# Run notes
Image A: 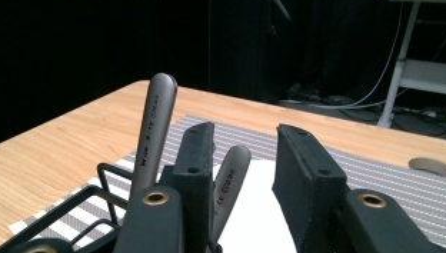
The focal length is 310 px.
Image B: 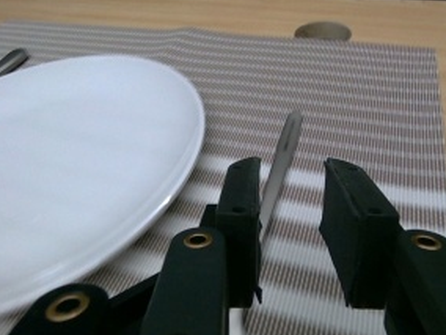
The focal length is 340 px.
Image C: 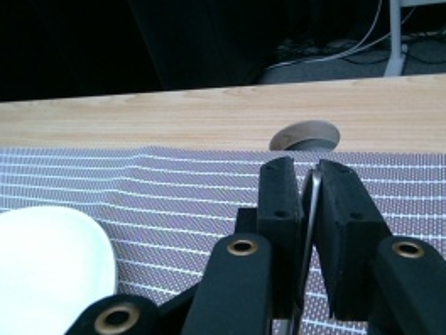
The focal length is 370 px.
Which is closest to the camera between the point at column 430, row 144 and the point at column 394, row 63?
point at column 430, row 144
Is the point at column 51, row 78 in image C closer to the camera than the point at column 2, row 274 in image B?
nope
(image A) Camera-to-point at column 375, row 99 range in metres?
1.875
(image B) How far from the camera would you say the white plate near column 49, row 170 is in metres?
0.215
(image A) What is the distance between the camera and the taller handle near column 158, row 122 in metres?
0.095
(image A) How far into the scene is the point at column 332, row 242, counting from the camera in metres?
0.079
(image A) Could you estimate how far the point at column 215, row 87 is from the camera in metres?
1.597
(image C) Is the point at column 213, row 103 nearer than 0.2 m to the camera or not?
nope
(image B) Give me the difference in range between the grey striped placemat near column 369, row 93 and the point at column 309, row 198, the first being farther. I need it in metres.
0.051
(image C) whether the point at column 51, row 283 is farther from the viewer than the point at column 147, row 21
nope
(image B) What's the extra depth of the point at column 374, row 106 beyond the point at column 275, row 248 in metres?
0.056
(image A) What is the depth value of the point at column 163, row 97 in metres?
0.112
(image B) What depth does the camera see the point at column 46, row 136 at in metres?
0.240
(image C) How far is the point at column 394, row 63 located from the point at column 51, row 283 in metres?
1.525
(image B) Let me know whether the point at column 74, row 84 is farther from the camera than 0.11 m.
yep
